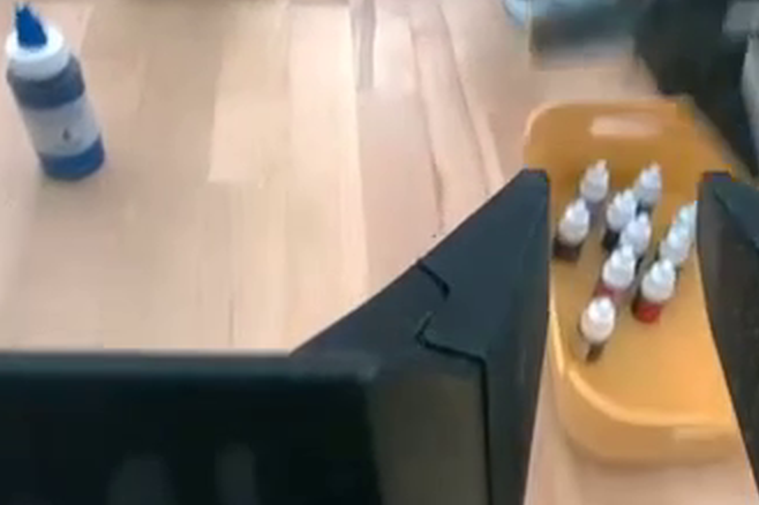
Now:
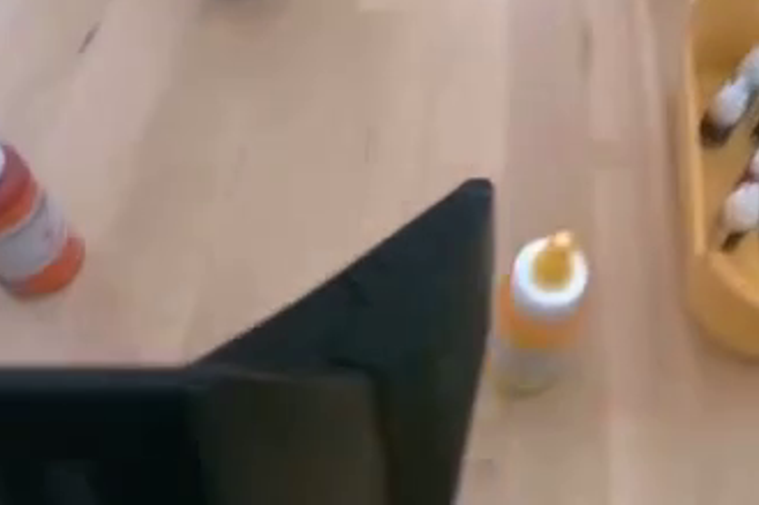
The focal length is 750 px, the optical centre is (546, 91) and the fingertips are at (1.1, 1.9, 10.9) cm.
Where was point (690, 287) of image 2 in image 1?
[560, 405]
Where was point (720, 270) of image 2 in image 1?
[577, 388]
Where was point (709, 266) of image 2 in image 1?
[569, 384]
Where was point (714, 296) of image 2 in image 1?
[579, 410]
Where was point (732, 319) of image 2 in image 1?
[596, 431]
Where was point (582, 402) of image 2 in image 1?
out of view
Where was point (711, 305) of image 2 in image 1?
[578, 420]
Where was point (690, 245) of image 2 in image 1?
[555, 364]
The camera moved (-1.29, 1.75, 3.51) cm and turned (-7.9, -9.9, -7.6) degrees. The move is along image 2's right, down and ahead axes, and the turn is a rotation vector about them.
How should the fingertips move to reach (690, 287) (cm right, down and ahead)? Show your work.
Match in image 1: (560, 405)
Lens distortion: small
With the camera's turn undone = (560, 405) rotated by (7.9, 9.9, 7.6) degrees = (653, 300)
Shift in x = 653 - 690 = -37 px
Pixels from centre = 653 - 546 = 107 px
Depth = (focal length * move right - pixels from centre * move ahead) / shift = (750 * (-1.29) - 107 * 3.51) / (-37) = (-967.5 - 375.57) / (-37) = -1343.07 / (-37) = 36.3 cm
Right of the camera = (x - centre x) * depth / focal length = (690 - 546) * 36.3 / 750 = 7.0 cm
Down from the camera = (y - centre y) * depth / focal length = (287 - 91) * 36.3 / 750 = 9.5 cm
From the fingertips = (right, down, depth) - fingertips = (7.0, 9.5, 36.3) - (1.1, 1.9, 10.9) = (5.9, 7.6, 25.4) cm
Would the fingertips close on that exact spot? no
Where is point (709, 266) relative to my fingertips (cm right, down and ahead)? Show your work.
Match in image 1: (569, 384)
Lens distortion: small
With the camera's turn undone = (569, 384) rotated by (7.9, 9.9, 7.6) degrees = (665, 283)
Shift in x = 665 - 709 = -44 px
Pixels from centre = 665 - 546 = 119 px
Depth = (focal length * move right - pixels from centre * move ahead) / shift = (750 * (-1.29) - 119 * 3.51) / (-44) = (-967.5 - 417.69) / (-44) = -1385.19 / (-44) = 31.5 cm
Right of the camera = (x - centre x) * depth / focal length = (709 - 546) * 31.5 / 750 = 6.8 cm
Down from the camera = (y - centre y) * depth / focal length = (266 - 91) * 31.5 / 750 = 7.3 cm
From the fingertips = (right, down, depth) - fingertips = (6.8, 7.3, 31.5) - (1.1, 1.9, 10.9) = (5.7, 5.4, 20.6) cm
Would the fingertips close on that exact spot? no
